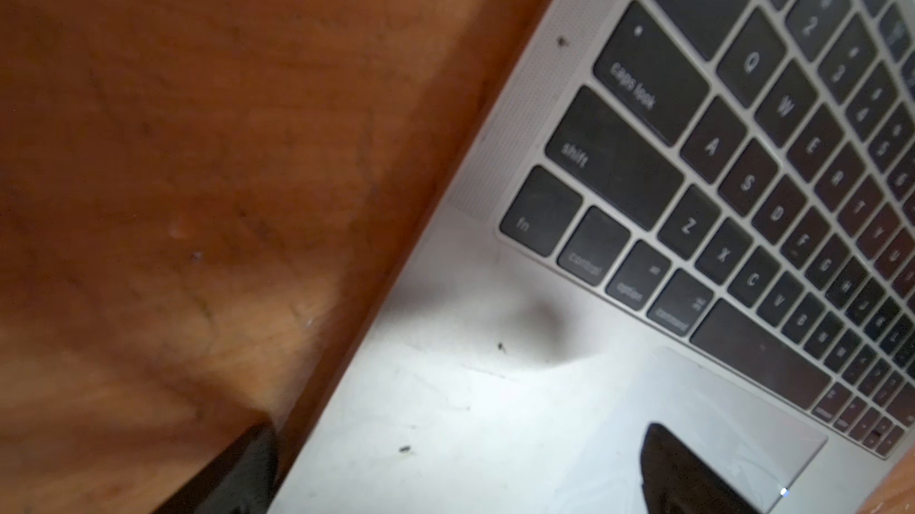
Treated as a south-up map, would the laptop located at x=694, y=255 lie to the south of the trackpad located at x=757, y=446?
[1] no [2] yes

[2] yes

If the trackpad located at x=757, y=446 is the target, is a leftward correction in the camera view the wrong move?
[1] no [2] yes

[2] yes

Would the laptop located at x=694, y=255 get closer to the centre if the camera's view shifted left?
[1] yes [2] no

[2] no

